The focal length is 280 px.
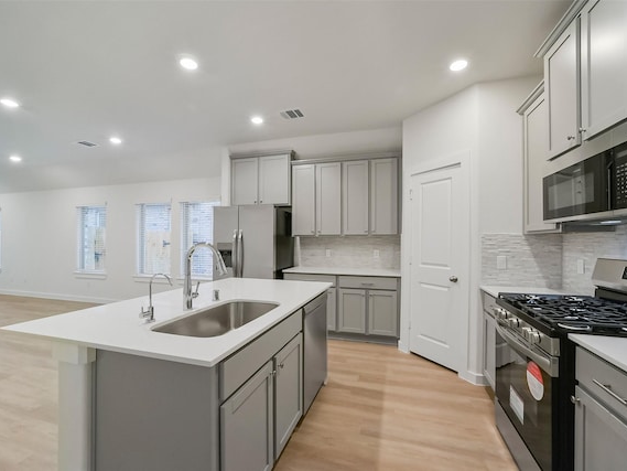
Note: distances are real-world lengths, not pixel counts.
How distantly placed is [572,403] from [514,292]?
1090mm

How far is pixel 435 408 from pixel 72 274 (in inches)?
311

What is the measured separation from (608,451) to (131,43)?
356 centimetres

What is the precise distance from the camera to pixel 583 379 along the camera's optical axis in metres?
1.17

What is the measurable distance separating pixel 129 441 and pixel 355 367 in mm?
2245

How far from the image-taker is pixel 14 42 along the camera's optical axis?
7.15 feet

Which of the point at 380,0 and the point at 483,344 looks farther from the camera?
the point at 483,344

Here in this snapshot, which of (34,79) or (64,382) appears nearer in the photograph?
(64,382)

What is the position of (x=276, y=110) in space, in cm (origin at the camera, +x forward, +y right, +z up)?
(331, -44, 147)

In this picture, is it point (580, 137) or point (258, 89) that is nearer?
point (580, 137)

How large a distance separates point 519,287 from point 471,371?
90 centimetres

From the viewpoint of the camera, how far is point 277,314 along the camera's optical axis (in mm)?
1574

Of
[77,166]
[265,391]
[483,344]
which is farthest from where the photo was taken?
[77,166]

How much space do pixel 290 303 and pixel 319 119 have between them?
257 cm

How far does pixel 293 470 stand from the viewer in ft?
5.38

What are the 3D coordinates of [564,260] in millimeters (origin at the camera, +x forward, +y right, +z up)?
(2405, 2174, -218)

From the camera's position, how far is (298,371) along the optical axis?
1.91 metres

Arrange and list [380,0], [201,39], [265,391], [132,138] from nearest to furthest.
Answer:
[265,391]
[380,0]
[201,39]
[132,138]

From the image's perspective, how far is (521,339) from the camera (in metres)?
1.55

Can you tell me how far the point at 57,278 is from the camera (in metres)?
6.70

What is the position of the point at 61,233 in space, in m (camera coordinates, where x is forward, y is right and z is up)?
(6.69, -5.98, 0.05)

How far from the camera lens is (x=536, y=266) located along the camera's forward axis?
2.48 m

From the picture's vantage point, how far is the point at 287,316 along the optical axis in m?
1.64
